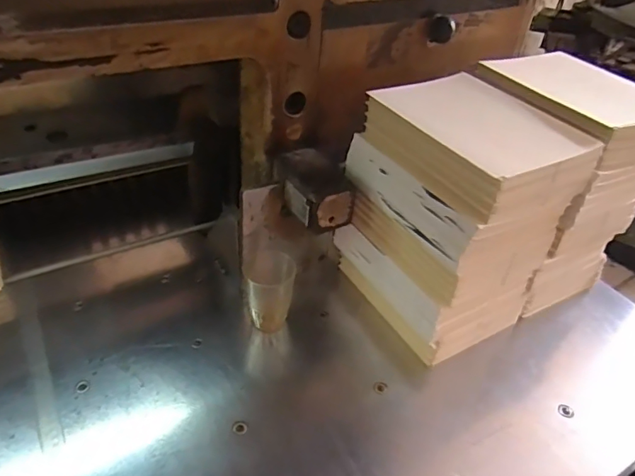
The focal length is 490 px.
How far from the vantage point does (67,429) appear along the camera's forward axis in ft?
1.732

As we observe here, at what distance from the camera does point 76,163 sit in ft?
2.093

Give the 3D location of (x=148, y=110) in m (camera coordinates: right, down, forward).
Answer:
(-0.206, -0.156, 0.604)

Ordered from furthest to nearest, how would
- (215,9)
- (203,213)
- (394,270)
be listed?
(203,213) → (394,270) → (215,9)

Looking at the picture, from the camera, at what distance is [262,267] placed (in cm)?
69.6

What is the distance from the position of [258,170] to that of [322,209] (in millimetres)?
118

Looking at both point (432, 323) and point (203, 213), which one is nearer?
point (432, 323)

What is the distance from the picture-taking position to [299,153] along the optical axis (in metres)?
0.636

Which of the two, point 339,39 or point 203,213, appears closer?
point 339,39

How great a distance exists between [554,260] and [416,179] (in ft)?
0.755

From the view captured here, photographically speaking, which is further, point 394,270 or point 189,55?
point 394,270

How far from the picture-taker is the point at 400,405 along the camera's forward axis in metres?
0.661

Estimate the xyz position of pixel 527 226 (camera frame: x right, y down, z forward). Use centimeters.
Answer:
(23.0, -1.3, 54.2)

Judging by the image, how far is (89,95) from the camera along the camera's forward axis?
53.7cm

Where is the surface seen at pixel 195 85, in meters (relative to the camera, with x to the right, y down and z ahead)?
(-0.147, -0.185, 0.599)

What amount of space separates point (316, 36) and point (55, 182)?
39.5 centimetres

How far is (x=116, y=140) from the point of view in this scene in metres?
0.630

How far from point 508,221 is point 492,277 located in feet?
0.276

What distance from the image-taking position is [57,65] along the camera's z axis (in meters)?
0.450

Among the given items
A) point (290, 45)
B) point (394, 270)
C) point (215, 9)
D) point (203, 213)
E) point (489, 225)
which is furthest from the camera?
point (203, 213)

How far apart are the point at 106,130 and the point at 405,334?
1.489 feet

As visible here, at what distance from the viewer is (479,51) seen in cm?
70.6

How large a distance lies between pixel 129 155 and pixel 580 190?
1.849 ft
